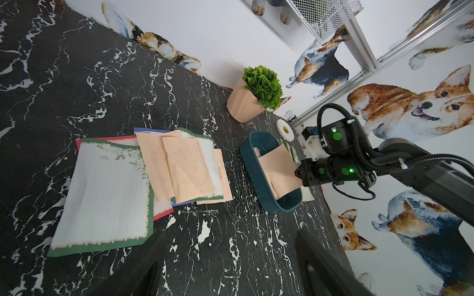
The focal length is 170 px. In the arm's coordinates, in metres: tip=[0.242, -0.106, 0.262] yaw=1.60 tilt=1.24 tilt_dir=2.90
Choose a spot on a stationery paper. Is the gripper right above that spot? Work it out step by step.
Stationery paper: at (106, 220)
Where the gripper would land: (128, 268)
Gap right in the picture ≈ -0.052 m
Gap up in the picture ≈ 0.052 m
Picture right, in the arm's axes = (cos(yaw), sin(yaw)) = (cos(1.60), sin(1.60)) = (-0.029, 1.000)
Picture up, in the arm's axes = (-sin(yaw), cos(yaw)) = (-1.000, -0.029)
Move = gap right × picture right + gap up × picture up = -0.052 × (-0.029, 1.000) + 0.052 × (-1.000, -0.029) = (-0.050, -0.054) m
Target = tip + move = (0.242, -0.106) + (-0.050, -0.054) = (0.192, -0.160) m
Length of the move = √((-0.050)² + (-0.054)²) = 0.074 m
Lined up (within 0.02 m)? 0.074 ≥ 0.02, so no
